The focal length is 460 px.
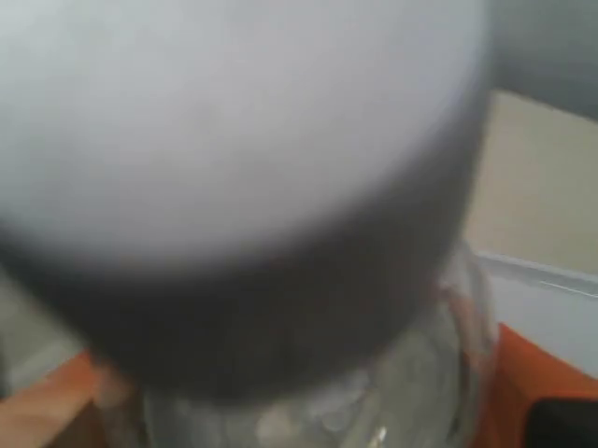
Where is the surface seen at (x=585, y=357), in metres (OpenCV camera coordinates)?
(0.211, 0.112, 0.341)

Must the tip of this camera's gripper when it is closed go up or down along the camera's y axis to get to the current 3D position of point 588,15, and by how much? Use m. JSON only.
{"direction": "up", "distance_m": 0.241}

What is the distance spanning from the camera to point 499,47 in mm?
614

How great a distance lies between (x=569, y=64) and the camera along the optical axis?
560 millimetres

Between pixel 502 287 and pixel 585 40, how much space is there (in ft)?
1.067

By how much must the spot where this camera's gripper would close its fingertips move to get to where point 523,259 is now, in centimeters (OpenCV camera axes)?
(19.9, 1.5, 29.2)

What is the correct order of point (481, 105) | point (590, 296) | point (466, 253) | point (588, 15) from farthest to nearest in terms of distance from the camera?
point (481, 105), point (588, 15), point (466, 253), point (590, 296)

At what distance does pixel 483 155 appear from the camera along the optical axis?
520mm

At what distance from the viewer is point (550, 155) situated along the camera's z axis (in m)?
0.498

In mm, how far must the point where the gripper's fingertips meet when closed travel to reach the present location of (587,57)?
573

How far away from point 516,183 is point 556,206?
0.153 feet

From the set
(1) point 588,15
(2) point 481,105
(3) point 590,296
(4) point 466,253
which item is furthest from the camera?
(2) point 481,105

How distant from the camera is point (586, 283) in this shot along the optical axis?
378 millimetres

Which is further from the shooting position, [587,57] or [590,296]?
[587,57]

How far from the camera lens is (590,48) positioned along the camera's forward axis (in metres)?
0.527

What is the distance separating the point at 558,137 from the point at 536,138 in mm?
21

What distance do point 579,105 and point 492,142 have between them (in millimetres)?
148

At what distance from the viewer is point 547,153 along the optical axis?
0.501 m

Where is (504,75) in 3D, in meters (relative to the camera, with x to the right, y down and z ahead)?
(0.282, -0.178, 0.636)

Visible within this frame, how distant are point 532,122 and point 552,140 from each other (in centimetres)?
3.9

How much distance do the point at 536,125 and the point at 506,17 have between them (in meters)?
0.149

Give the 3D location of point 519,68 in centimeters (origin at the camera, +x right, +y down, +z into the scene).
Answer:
(29.2, -18.0, 61.4)

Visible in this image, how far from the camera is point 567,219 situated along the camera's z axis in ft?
1.426

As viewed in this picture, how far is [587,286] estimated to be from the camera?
37.8 cm
